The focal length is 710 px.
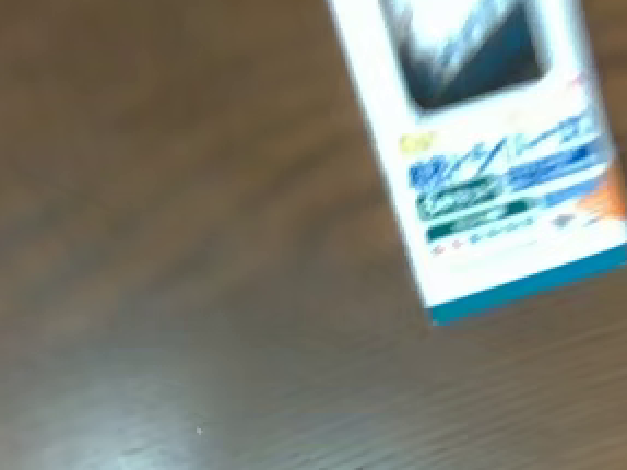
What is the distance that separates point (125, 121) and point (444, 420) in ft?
0.532

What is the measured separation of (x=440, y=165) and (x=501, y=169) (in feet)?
0.067

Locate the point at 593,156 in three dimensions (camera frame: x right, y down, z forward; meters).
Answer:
(0.094, -0.026, 0.231)

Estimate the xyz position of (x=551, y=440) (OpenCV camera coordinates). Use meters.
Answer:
(0.095, 0.082, 0.271)

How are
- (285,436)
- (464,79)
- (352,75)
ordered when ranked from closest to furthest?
(464,79), (352,75), (285,436)

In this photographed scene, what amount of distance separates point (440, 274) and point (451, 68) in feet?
0.223

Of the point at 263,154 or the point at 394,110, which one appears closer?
the point at 394,110

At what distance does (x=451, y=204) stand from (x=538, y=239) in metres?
0.033

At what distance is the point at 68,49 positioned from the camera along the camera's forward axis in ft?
0.841

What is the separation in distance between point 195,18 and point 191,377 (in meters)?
0.129

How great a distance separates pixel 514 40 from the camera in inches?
8.93

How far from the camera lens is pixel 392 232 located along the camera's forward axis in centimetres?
26.1

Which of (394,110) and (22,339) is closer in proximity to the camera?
(394,110)

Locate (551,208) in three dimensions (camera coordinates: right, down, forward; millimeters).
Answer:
(81, -9, 234)

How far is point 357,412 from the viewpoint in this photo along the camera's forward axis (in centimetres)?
27.2

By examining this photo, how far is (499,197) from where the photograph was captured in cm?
23.4

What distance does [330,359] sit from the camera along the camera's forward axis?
0.883 ft

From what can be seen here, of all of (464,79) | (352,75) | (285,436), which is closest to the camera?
(464,79)

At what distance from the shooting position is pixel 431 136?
233mm

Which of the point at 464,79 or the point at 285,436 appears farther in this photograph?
the point at 285,436

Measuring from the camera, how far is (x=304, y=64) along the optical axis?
0.254m

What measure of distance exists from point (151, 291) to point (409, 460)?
4.67 inches

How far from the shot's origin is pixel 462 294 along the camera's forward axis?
241 millimetres
